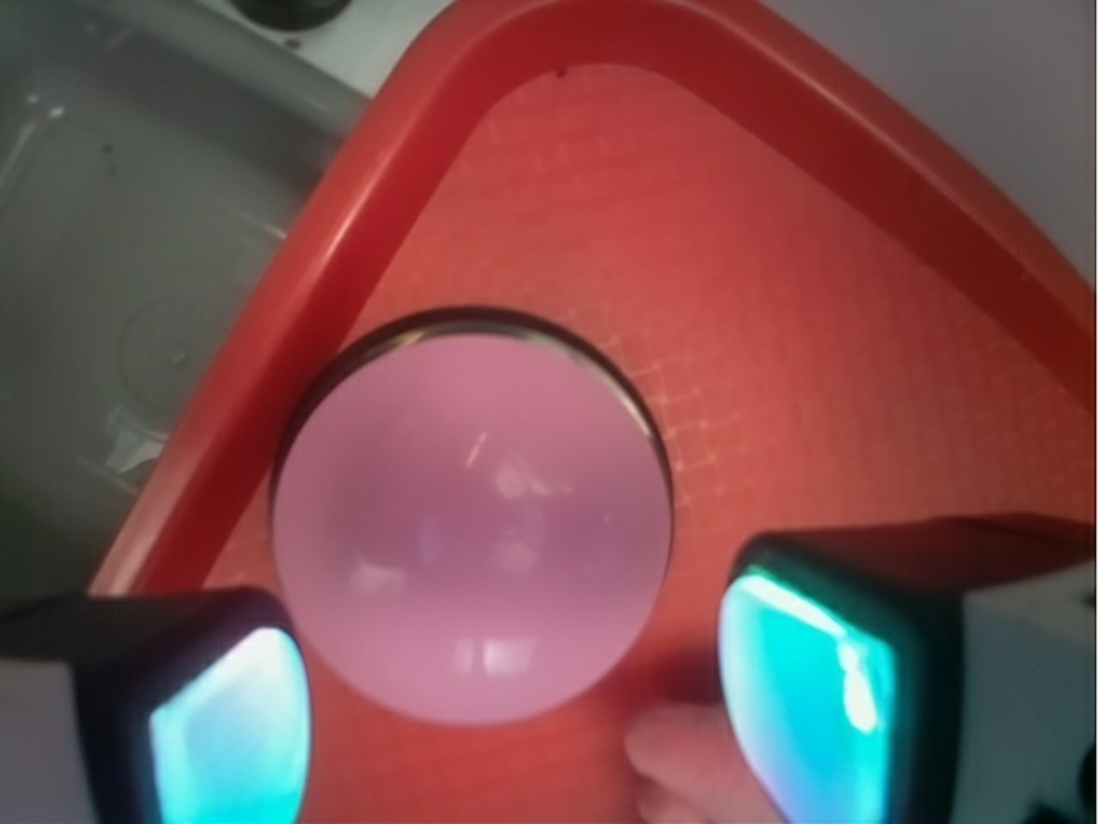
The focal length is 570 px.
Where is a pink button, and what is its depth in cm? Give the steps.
Pixel: (470, 551)
Opposite edges: (271, 516), (671, 516)
Size in the image = 671 - 271 = 400 px
Real size: about 6.9 cm
Distance = focal length * real size / size in the image = 570 * 6.9 / 400 = 9.8 cm
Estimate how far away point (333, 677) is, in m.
0.127
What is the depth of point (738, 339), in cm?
13.0
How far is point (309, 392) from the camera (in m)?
0.114
